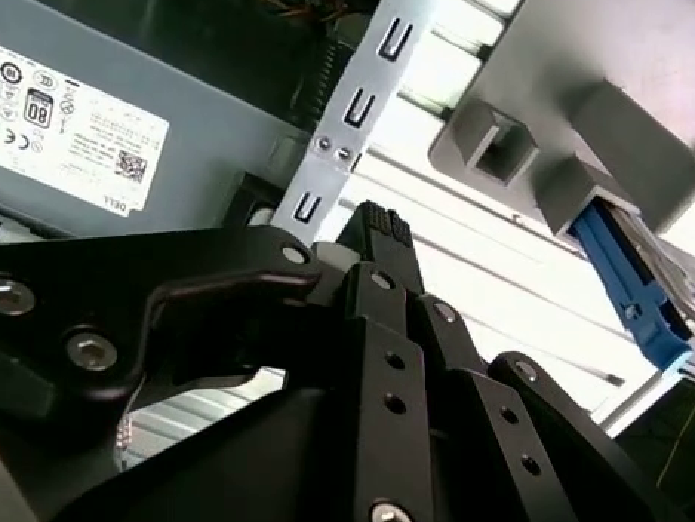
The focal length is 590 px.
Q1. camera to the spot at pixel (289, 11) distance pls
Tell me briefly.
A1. Roughly 305 mm from the viewpoint.

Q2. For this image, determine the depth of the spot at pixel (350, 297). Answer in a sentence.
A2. The camera is 113 mm from the spot at pixel (350, 297).

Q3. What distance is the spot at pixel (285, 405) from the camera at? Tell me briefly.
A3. Maybe 86 mm.

